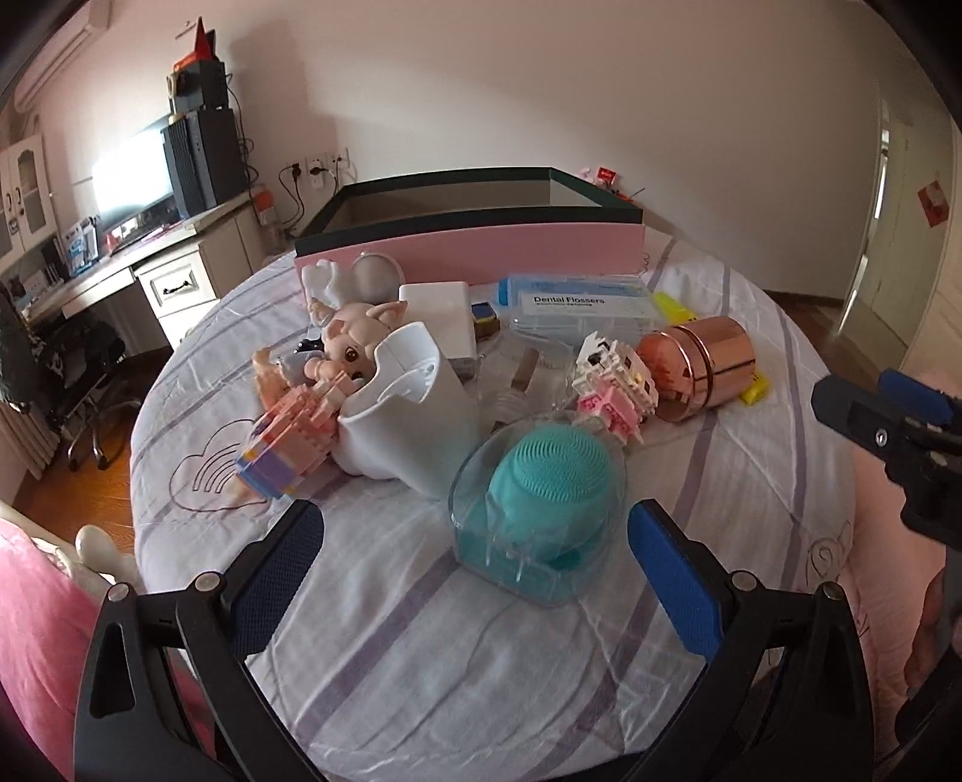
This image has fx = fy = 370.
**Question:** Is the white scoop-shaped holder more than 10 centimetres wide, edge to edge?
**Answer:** no

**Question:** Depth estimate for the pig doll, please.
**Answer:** 16.9 centimetres

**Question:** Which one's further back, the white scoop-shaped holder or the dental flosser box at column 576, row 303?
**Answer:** the dental flosser box

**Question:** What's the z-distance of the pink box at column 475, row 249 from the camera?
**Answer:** 26.5 centimetres

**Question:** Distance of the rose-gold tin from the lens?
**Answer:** 14.9 centimetres

